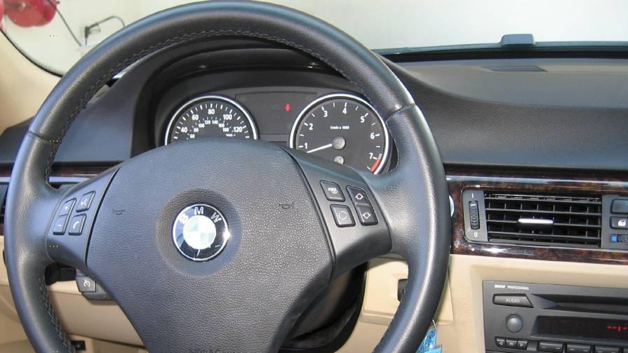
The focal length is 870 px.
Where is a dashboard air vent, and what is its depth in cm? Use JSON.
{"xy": [543, 218], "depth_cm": 88.4}
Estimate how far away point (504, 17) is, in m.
1.159
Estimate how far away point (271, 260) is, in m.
0.767
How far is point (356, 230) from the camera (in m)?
0.774
